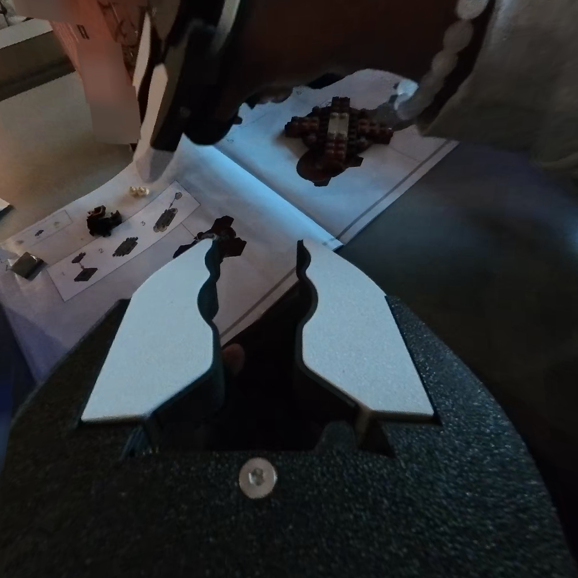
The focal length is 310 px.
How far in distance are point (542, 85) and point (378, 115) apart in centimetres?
14.8

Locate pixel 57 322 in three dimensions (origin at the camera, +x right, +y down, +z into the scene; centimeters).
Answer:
(-14.7, 2.0, 18.3)

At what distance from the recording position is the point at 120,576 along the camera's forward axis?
4.2cm

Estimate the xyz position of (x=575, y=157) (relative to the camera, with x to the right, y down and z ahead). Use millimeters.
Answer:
(144, -68, 168)

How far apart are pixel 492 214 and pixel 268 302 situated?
167 millimetres

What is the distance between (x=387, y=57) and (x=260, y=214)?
115mm

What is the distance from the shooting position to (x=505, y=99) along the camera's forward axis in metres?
0.148

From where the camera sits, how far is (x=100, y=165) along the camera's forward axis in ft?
0.806

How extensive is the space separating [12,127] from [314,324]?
1.238 ft

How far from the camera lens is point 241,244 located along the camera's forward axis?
0.210 m

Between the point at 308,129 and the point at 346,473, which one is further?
the point at 308,129

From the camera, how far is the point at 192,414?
7.1 centimetres

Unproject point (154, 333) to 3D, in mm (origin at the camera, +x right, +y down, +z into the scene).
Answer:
(-36, 12, 80)

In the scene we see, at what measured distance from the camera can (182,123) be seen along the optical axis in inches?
5.79

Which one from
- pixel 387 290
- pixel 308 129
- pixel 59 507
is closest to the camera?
pixel 59 507

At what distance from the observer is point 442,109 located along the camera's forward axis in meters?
0.158

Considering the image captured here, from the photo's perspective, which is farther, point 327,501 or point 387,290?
point 387,290

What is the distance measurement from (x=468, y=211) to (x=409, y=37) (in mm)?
125

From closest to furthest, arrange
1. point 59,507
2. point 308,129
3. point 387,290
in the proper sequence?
point 59,507 < point 387,290 < point 308,129

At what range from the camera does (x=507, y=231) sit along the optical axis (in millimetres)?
219

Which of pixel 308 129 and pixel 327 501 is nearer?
pixel 327 501

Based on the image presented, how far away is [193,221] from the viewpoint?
218mm
